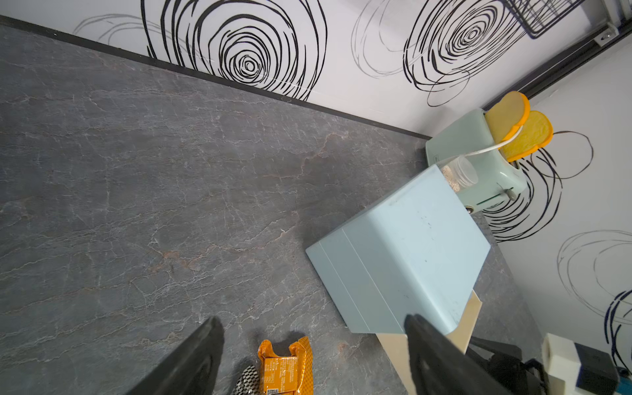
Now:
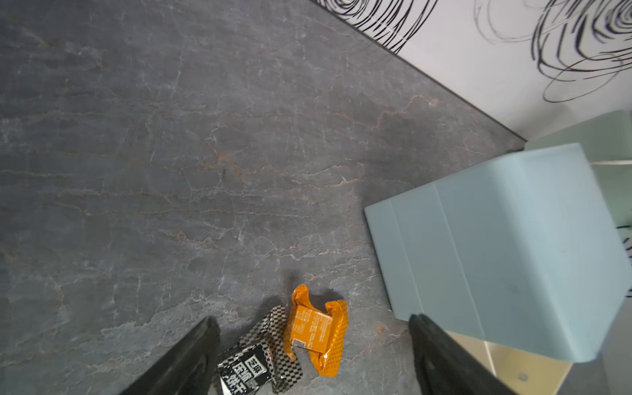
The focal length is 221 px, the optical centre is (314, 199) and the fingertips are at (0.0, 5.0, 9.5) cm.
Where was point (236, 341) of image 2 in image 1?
out of view
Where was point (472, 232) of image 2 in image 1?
[374, 260]
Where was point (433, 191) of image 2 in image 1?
[343, 234]
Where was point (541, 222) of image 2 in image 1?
[410, 245]
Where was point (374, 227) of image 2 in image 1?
[315, 264]
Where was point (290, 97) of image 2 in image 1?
[219, 177]
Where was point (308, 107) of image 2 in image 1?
[237, 179]
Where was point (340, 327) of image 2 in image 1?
[306, 361]
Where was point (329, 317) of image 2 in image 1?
[294, 357]
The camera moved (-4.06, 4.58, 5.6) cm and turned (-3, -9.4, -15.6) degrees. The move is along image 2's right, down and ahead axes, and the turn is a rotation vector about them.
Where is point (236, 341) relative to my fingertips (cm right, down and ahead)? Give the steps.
Match in image 1: out of view, so can't triangulate
Depth: about 19.9 cm
Right of the camera: about -7.0 cm
Down from the camera: about 12.0 cm
From the fingertips = (right, down, depth) - fingertips = (-7.0, 12.0, 19.9) - (0.0, 5.0, 9.5) = (-7.0, 7.0, 10.4) cm
Between the fingers? no
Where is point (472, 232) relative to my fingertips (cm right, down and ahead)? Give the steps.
Match in image 1: (374, 260)
Lens distortion: small
Corrected for the turn = (374, 260) rotated by (3, 9.4, 15.6) degrees = (395, 270)
Disparity in x = 395 - 472 = -77 px
Pixels from centre = 395 - 314 = 81 px
Depth = (focal length * move right - pixels from centre * move ahead) / disparity = (221 * (-4.06) - 81 * 5.6) / (-77) = (-897.26 - 453.6) / (-77) = -1350.86 / (-77) = 17.5 cm
Right of the camera: about 12.5 cm
Down from the camera: about 2.4 cm
From the fingertips = (right, down, depth) - fingertips = (12.5, 2.4, 17.5) - (0.0, 5.0, 9.5) = (12.5, -2.6, 8.0) cm
Between the fingers? no
